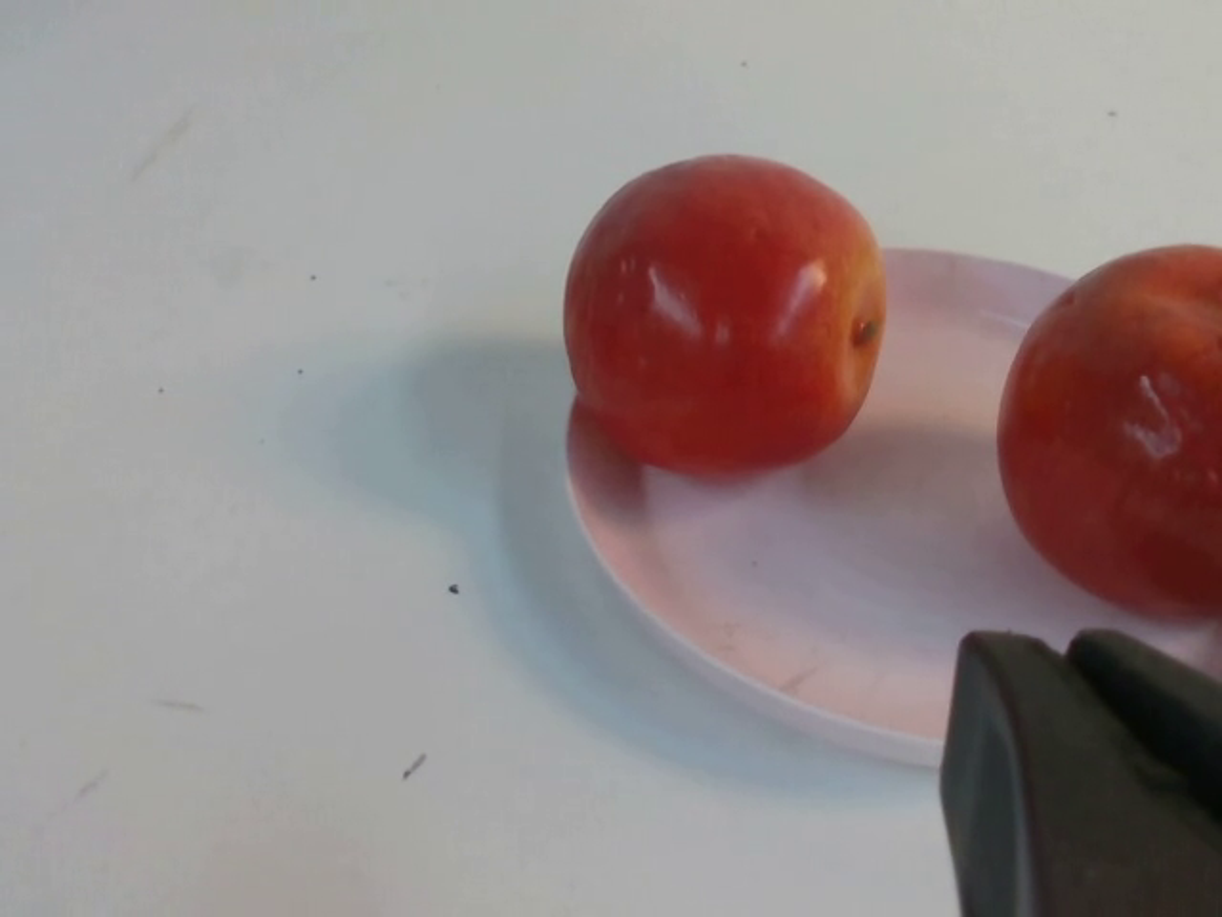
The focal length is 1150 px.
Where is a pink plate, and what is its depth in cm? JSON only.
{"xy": [766, 593], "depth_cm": 27.5}
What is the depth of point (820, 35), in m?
0.528
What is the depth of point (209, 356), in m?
0.350
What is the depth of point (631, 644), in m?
0.266
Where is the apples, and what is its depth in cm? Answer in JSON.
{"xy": [722, 314], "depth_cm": 25.0}
